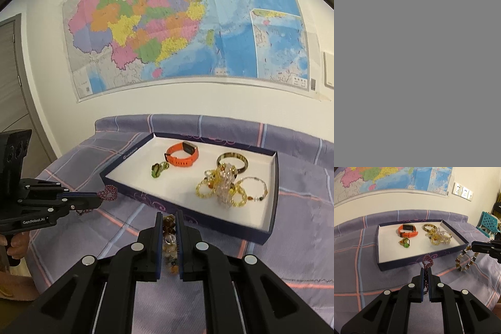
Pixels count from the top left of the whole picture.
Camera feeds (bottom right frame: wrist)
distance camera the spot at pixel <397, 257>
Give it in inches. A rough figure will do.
8 inches
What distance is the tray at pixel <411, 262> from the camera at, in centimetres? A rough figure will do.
19 centimetres
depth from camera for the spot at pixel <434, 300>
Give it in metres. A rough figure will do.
0.06 metres
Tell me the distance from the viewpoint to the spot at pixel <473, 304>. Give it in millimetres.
46 millimetres
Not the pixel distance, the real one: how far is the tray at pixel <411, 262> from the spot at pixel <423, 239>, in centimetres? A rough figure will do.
11 centimetres
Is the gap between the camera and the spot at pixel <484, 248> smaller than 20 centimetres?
Yes
